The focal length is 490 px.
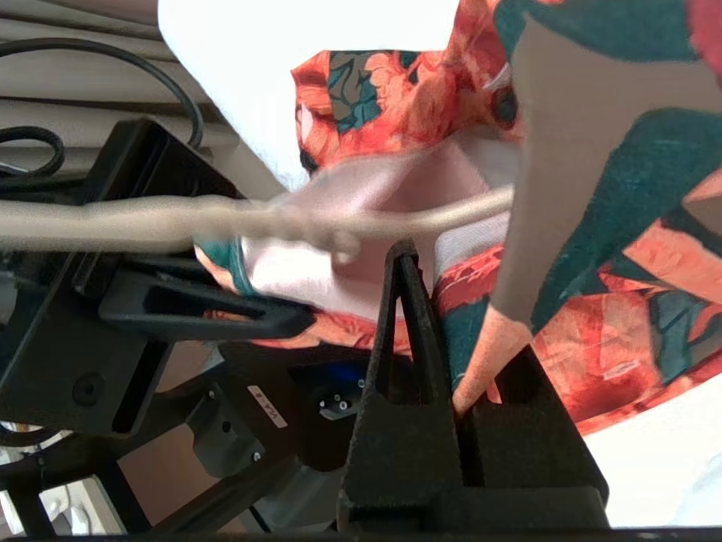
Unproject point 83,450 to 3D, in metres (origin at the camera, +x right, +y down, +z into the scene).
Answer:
(-0.184, 0.119, 0.334)

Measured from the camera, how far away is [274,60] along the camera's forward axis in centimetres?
59.4

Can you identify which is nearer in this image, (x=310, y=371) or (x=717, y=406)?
(x=717, y=406)

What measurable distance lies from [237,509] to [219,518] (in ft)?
0.041

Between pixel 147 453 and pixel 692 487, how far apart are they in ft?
1.296

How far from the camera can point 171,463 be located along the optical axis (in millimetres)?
355

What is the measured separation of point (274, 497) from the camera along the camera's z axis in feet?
1.116

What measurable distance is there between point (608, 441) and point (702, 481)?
6.9cm

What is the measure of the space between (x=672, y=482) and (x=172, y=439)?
372mm

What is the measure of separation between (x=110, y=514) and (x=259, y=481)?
0.096 metres

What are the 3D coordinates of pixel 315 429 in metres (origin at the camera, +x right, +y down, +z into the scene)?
(-0.034, 0.120, 0.370)

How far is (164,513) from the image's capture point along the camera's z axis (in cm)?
33.0

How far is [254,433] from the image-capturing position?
341mm

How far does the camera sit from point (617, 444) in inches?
14.60

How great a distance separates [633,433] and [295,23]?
1.760ft

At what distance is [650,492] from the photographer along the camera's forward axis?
34.7 cm

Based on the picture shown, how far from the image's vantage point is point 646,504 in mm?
348

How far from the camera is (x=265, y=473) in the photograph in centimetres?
33.0

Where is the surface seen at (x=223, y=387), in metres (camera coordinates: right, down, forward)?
(-0.100, 0.086, 0.366)
